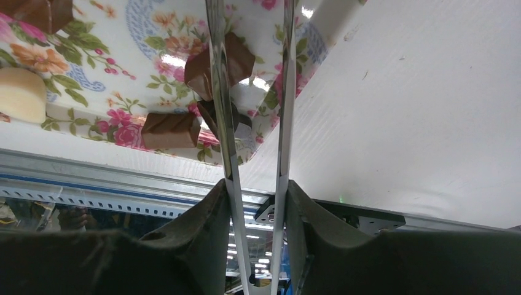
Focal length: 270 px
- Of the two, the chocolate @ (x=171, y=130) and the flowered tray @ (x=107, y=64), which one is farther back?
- The chocolate.
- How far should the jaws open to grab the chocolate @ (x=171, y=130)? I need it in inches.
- About 0.9 in.
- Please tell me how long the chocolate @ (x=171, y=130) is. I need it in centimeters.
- About 3.7 cm.
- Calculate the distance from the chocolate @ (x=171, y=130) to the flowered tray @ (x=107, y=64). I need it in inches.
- About 2.0 in.
